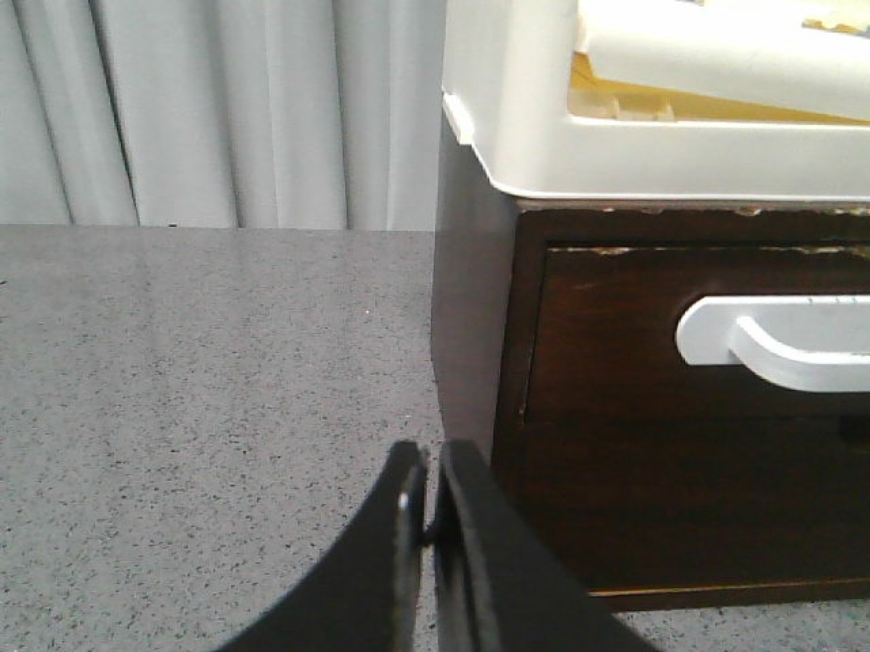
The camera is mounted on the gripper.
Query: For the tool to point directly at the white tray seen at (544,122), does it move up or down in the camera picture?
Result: up
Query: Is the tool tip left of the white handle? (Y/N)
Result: Y
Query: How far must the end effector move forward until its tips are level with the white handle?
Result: 122 mm
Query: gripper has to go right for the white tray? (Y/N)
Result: Y
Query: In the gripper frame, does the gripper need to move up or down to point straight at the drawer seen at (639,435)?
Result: down
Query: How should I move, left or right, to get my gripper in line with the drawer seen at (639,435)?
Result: right
